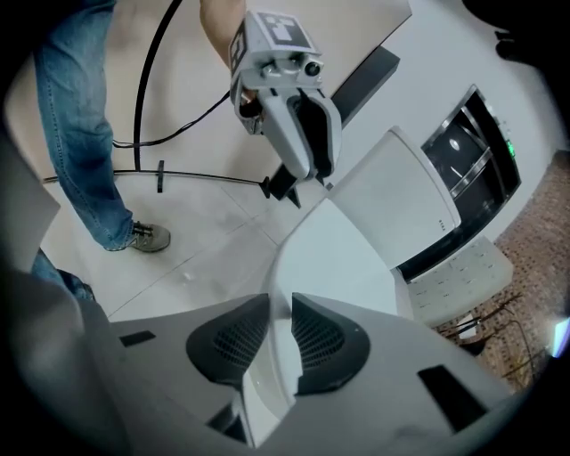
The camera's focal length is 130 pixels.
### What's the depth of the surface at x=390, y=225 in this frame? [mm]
Depth: 331 mm.

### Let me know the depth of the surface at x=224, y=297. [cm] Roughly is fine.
It's about 45 cm away.

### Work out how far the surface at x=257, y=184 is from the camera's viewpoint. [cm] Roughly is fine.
Around 104 cm.

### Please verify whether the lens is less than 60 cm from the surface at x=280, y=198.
nope

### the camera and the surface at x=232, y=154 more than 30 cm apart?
yep

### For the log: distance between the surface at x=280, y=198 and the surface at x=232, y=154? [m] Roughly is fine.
~0.49 m

